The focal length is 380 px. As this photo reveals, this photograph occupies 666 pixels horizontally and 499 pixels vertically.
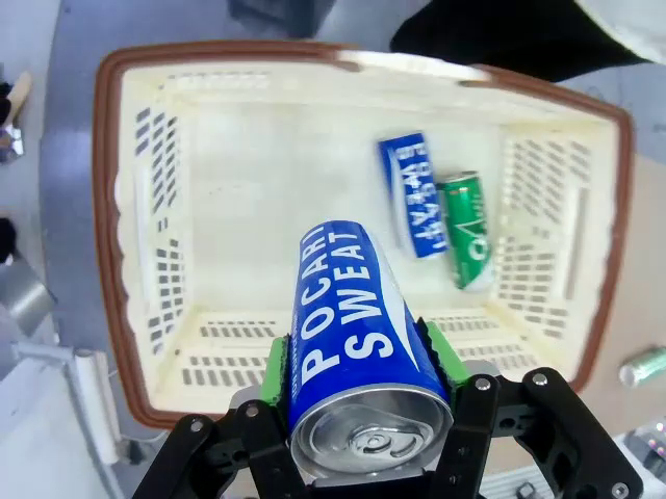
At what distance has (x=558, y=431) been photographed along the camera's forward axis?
0.270 ft

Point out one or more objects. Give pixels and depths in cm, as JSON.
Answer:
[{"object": "green can", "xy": [468, 230], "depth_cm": 38.4}, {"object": "blue can", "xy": [350, 301], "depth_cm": 13.3}]

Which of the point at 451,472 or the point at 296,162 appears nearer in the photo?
the point at 451,472

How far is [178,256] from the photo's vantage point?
0.354 meters

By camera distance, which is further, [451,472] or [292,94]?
[292,94]

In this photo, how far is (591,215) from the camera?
27.0 cm

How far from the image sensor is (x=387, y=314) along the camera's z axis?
5.01 inches

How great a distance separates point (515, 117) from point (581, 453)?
14.12 inches

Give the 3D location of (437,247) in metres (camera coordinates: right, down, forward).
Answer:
(0.109, -0.009, 0.384)

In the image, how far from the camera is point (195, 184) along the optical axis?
0.385 metres

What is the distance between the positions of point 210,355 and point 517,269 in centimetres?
33.9

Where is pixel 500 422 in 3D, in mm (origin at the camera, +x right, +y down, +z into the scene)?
(50, 50, 99)

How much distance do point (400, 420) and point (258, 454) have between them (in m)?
0.043

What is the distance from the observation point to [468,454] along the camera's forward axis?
0.078 m

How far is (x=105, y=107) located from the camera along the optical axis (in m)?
0.184

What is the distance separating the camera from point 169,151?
31.0 centimetres

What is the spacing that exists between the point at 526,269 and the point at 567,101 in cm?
21.1

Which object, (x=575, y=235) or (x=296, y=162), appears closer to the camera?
(x=575, y=235)
